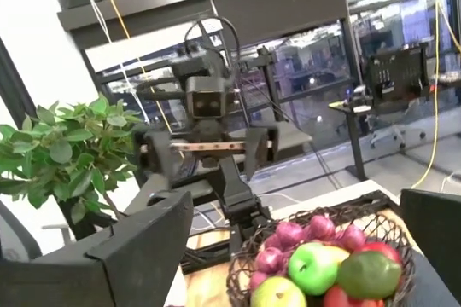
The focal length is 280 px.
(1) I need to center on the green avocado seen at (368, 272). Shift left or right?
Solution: right
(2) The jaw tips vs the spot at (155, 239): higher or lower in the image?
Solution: higher
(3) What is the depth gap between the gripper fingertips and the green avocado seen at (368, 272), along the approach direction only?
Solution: 18.0 centimetres
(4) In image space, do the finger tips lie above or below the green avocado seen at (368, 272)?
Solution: above
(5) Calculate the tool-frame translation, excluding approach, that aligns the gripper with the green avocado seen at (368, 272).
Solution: 11.2 centimetres to the right and 21.0 centimetres down
